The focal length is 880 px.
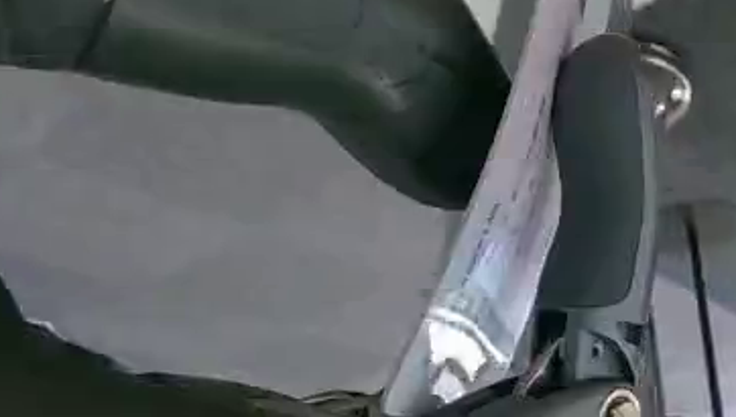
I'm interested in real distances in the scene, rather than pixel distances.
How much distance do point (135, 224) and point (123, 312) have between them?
0.528 meters

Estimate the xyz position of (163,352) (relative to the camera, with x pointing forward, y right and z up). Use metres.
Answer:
(2.834, -0.607, -0.444)

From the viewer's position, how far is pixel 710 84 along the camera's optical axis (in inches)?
62.16

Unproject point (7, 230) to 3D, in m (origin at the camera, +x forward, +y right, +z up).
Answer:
(2.132, -0.788, -0.052)

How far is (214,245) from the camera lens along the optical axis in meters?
2.185

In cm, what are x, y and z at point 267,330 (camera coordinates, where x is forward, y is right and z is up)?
(268.5, -28.4, -36.2)

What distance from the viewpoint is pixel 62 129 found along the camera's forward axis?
1768mm

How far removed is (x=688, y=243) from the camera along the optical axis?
2124 millimetres

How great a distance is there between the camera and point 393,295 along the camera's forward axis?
8.106ft

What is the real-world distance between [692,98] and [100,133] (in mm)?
1125

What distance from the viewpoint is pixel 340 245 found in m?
2.185

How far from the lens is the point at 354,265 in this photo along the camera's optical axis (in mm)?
2294

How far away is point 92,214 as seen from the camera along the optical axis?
205.3cm

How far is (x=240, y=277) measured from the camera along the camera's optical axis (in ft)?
7.734
